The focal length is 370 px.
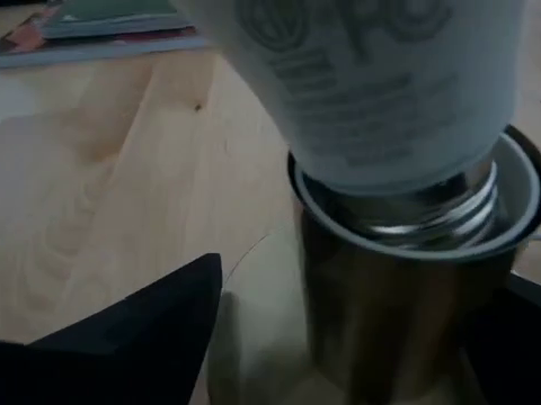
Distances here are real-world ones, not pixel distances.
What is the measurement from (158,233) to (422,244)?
0.122 metres

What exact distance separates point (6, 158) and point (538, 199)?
0.806 feet

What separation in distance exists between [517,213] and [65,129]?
0.772ft

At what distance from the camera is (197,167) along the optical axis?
18.7cm

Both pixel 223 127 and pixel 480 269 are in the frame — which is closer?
pixel 480 269

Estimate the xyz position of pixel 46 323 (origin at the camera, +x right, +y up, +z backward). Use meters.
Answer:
(-0.080, -0.043, -0.137)

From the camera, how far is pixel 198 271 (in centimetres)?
9.3

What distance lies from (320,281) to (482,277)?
3.0 cm

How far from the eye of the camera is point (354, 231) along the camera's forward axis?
65 mm

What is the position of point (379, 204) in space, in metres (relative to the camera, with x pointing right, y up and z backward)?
(0.019, 0.000, -0.062)

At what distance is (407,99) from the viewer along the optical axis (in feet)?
0.154

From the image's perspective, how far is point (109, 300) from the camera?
14.0 cm

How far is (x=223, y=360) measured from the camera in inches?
4.52

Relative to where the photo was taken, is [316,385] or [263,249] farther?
[263,249]

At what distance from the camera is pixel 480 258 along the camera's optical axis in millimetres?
57

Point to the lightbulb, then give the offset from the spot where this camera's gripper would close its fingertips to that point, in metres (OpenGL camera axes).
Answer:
(386,78), offset (-0.004, 0.035, 0.063)

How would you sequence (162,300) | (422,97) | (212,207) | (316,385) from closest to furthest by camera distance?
1. (422,97)
2. (162,300)
3. (316,385)
4. (212,207)

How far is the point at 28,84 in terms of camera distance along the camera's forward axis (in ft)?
0.890
